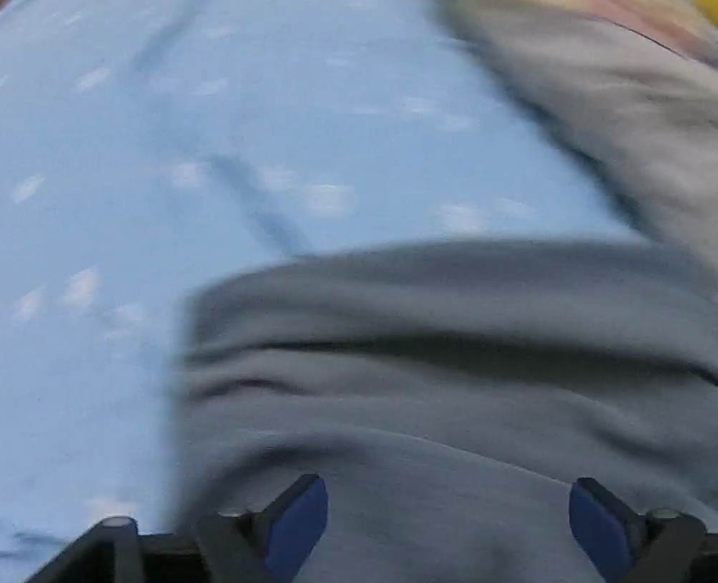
Question: Range to the blue sheet at <79, 194>? Tell me briefly.
Answer: 0.377 m, roughly.

Question: depth of the surface at <36, 193>
Tell me briefly.
Answer: The depth is 0.374 m.

Question: How far away does the surface at <9, 497> sit from the point where this was shot? Tell me briefly.
Answer: I'd say 0.245 m.

Question: The surface at <490, 81> closer than the surface at <67, 470>? Write 1 for yes and 0 for no.
Answer: 0

Question: Would you say the surface at <275, 193> sits under 0.2 m away from the camera? Write 1 for yes and 0 for no.
Answer: 0

Question: What's the straight distance from the surface at <67, 470> over to the blue sheet at <79, 194>? Tell me briefly.
Answer: 0.217 m

